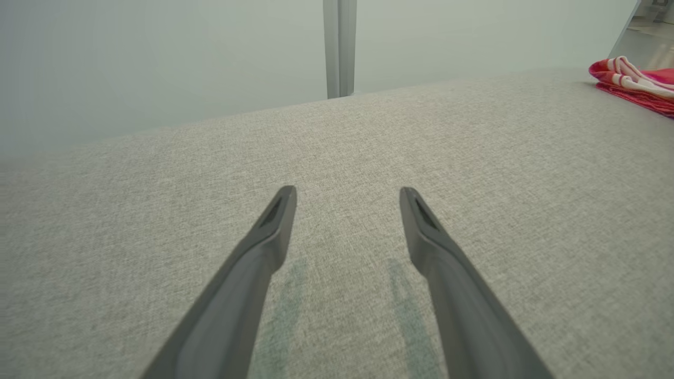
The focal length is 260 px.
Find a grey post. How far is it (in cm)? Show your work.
Pixel: (339, 48)
Edge pixels: (325, 49), (355, 49)
Size in the image = 355 - 325 = 30 px
Physical size ≈ 7.1 cm
Depth = focal length × physical size / size in the image = 260 × 7.1 / 30 = 61.5 cm
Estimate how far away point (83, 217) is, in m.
0.157
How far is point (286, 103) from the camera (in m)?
0.596
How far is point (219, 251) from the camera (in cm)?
13.5
